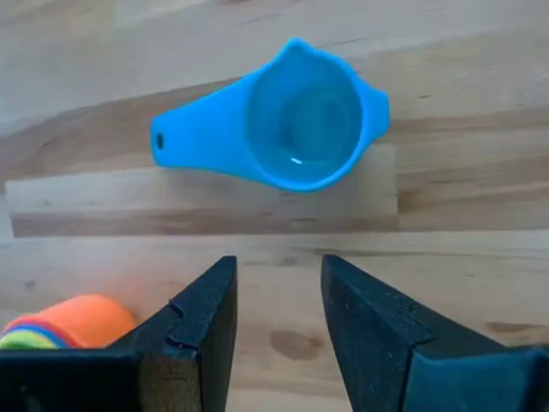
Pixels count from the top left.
1. How far ahead of the fingertips is the blue measuring cup, measured along the gripper's pointing direction?
85mm
2. I'd like to know the vertical offset, gripper frame, from my fingers' line to the blue measuring cup.
Up 28mm
